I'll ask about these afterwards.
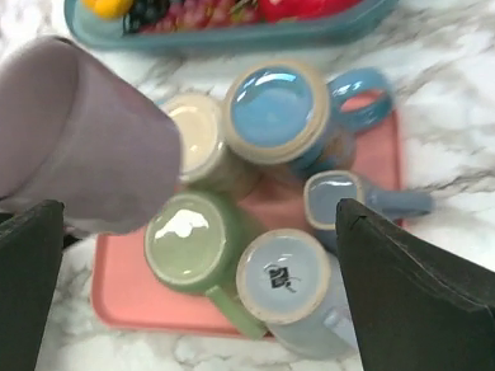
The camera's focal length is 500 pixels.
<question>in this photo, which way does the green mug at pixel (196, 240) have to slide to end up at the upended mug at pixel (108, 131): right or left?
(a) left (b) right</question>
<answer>a</answer>
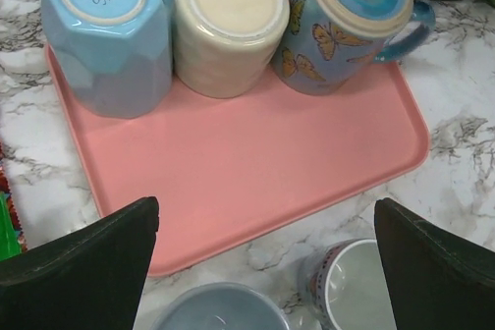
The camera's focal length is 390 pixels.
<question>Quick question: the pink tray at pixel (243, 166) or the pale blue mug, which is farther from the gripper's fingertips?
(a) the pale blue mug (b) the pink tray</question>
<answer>b</answer>
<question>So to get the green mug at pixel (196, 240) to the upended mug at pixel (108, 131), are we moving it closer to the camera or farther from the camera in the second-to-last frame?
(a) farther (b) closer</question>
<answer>b</answer>
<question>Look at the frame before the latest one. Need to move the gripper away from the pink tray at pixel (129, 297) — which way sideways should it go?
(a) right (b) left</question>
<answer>a</answer>
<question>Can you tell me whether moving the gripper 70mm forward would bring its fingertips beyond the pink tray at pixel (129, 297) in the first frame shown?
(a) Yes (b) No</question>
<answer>b</answer>
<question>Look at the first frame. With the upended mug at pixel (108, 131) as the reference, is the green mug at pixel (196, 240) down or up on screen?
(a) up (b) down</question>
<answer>b</answer>
